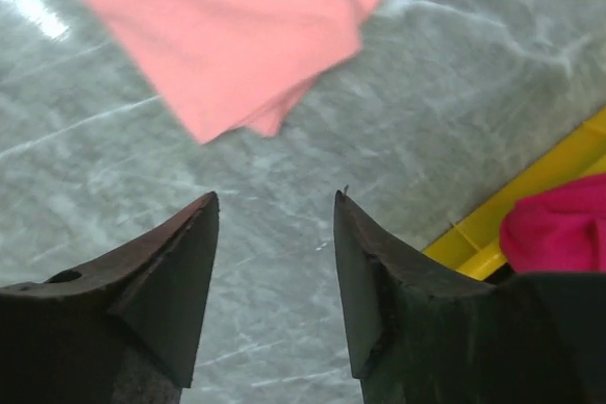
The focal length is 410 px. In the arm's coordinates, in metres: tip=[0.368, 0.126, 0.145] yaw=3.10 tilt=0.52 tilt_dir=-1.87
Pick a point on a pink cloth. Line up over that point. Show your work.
Pink cloth: at (233, 2)
Spot straight below the gripper: (255, 115)
Offset right in the image ≈ -0.011 m
Offset up in the image ≈ 0.067 m
Image right, in the arm's axes = (cos(yaw), sin(yaw)) = (cos(3.10), sin(3.10)) = (-0.999, 0.042)
Image up, in the arm's axes = (-sin(yaw), cos(yaw)) = (-0.042, -0.999)
Move = offset right × image right + offset up × image up = -0.011 × (-0.999, 0.042) + 0.067 × (-0.042, -0.999) = (0.008, -0.067) m
New position = tip + move = (0.368, 0.126) + (0.008, -0.067) = (0.376, 0.059) m
Distance to move = √(0.008² + (-0.067)²) = 0.067 m
Lined up before moving (within 0.02 m)? 0.067 ≥ 0.02, so no
